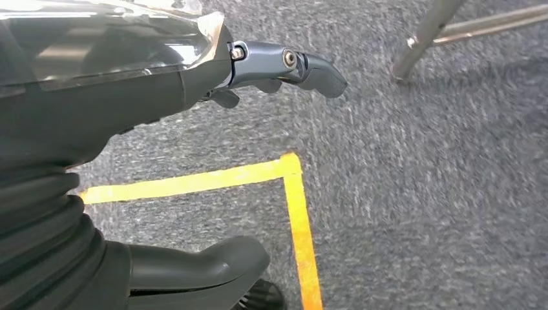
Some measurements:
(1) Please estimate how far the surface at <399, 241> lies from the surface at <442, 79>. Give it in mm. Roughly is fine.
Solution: About 341 mm.
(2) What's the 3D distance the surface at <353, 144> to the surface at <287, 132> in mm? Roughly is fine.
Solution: About 140 mm.
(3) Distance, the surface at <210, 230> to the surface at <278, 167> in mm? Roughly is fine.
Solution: About 196 mm.
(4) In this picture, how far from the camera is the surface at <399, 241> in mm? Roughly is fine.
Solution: About 542 mm.
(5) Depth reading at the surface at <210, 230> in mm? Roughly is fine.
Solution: About 587 mm.
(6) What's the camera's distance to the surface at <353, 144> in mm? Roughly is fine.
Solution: About 573 mm.
